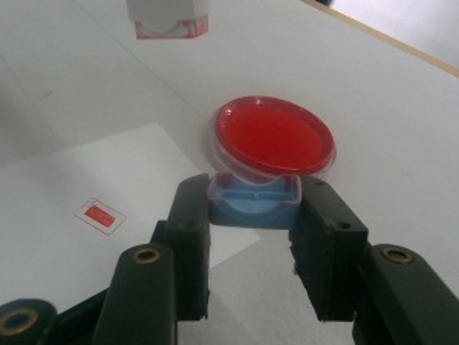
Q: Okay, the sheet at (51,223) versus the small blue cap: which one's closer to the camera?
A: small blue cap
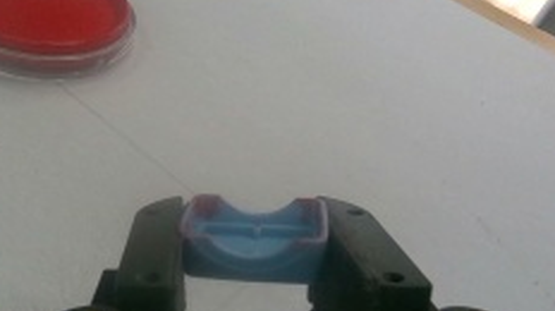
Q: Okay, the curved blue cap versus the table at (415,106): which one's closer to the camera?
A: curved blue cap
